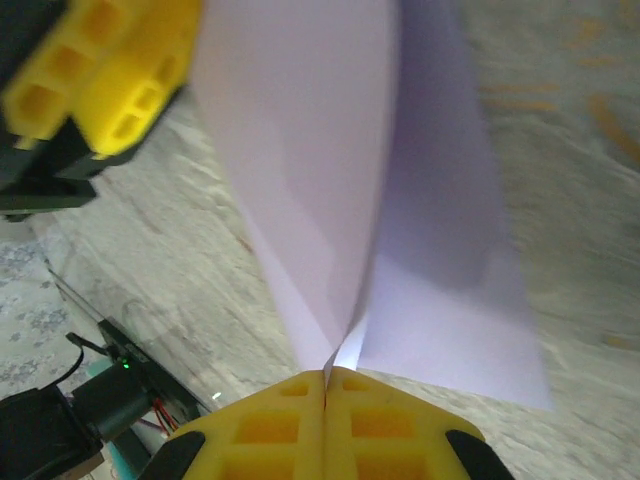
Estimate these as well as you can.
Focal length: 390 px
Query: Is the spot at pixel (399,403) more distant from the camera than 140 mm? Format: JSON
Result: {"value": false}
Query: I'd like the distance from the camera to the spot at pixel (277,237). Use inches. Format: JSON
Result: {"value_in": 5.8}
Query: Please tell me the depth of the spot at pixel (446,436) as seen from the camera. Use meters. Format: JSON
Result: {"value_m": 0.061}
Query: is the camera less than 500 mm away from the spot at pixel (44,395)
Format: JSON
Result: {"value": true}
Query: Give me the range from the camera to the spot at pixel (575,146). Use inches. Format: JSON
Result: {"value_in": 2.8}
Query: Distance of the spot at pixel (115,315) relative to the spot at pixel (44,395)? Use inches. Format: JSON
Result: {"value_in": 3.7}
